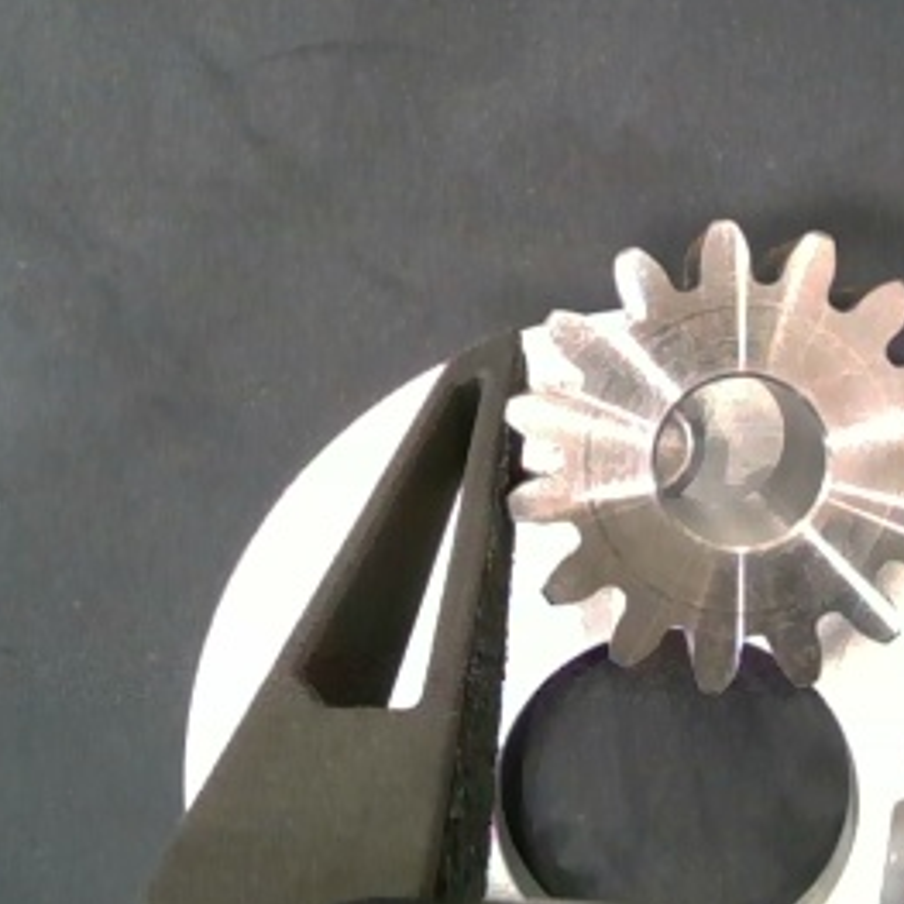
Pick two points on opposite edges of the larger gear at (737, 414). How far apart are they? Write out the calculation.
Physical size ≈ 3.7 cm
Edges: (723, 224), (753, 632)
Size in pixels = √((753 − 723)² + (632 − 224)²) = 409 px
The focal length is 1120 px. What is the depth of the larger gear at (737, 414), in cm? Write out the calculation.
Depth = focal length × physical size / size in pixels = 1120 × 3.7 / 409 = 10.1 cm
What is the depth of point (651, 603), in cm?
10.2
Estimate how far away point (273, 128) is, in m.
0.154
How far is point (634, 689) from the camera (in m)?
0.160
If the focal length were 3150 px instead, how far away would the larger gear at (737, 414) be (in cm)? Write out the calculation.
Depth = focal length × physical size / size in pixels = 3150 × 3.7 / 409 = 28.5 cm
